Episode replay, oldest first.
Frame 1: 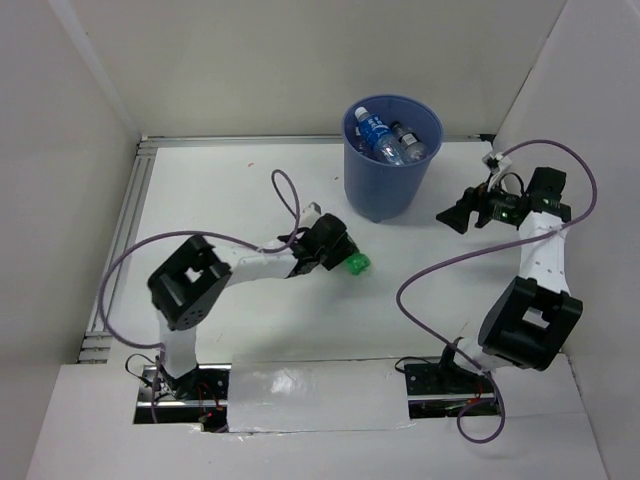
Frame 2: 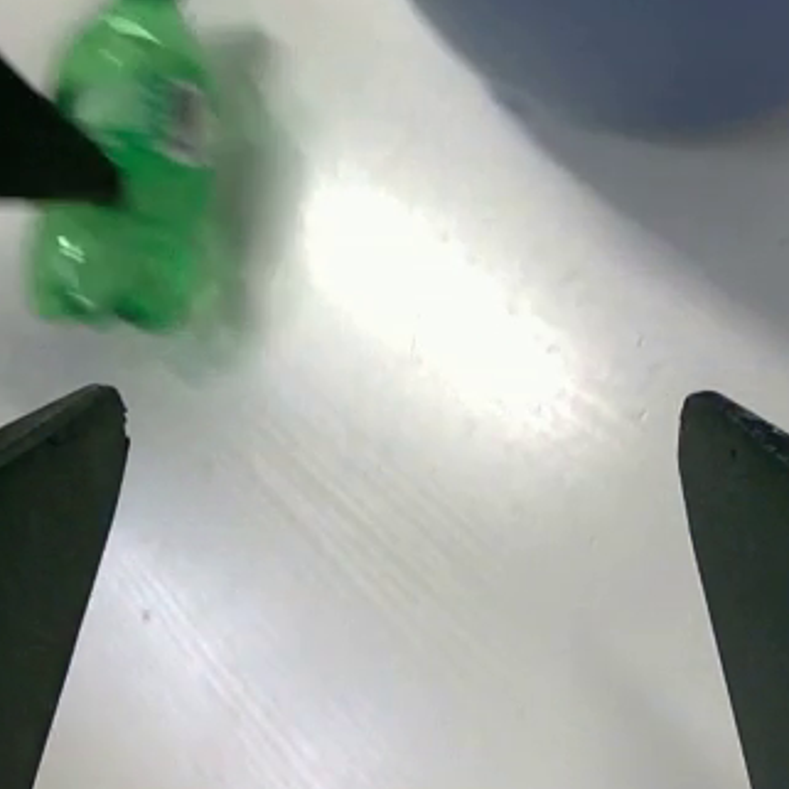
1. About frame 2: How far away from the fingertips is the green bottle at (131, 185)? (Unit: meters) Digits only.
0.235
